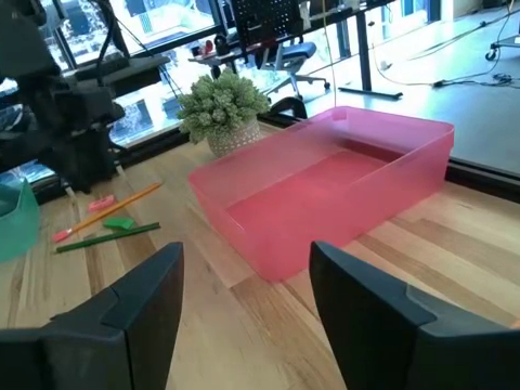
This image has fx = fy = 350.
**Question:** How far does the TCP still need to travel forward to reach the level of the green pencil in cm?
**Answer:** Around 34.7 cm.

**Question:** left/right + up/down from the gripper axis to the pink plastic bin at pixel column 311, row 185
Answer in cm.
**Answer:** Right: 11.3 cm and down: 9.6 cm.

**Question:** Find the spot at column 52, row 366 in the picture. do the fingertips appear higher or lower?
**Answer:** Higher.

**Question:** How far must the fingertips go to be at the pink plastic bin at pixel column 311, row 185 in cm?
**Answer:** Around 38.0 cm.

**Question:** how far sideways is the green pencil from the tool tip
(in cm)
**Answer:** Left: 12.6 cm.

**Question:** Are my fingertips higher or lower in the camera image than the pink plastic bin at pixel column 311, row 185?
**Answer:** Lower.

